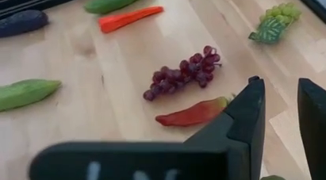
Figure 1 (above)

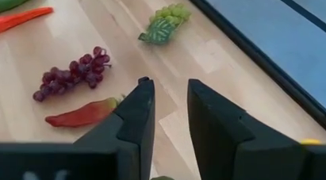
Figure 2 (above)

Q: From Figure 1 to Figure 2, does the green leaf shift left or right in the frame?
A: Left.
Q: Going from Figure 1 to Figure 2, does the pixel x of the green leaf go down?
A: Yes.
